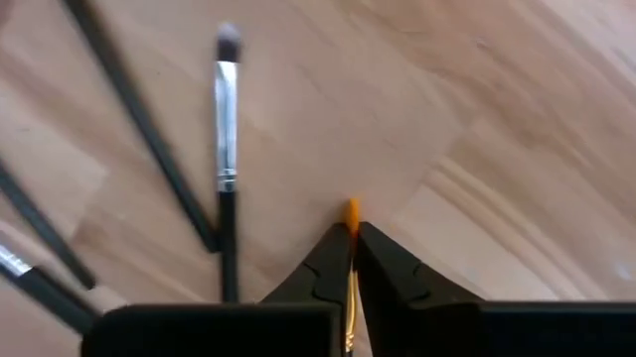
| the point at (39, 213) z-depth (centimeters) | 11.8 |
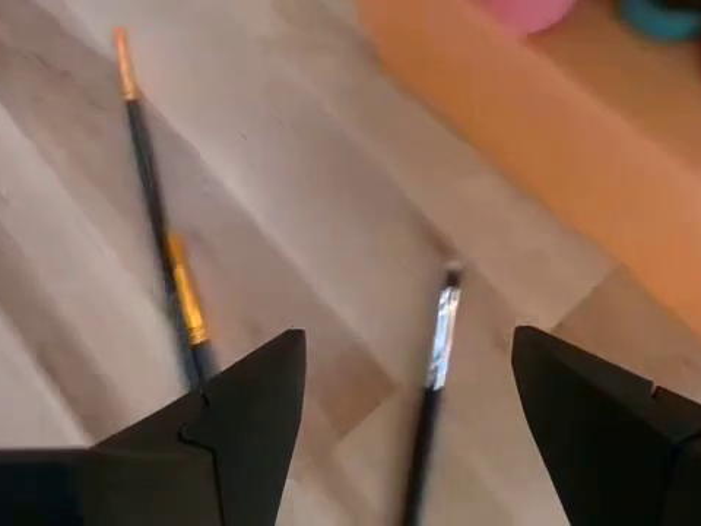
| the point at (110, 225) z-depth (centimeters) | 17.1 |
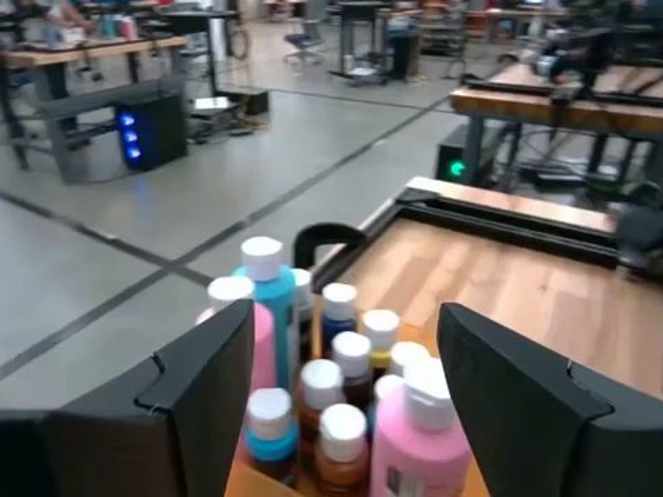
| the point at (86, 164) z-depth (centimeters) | 321.7 |
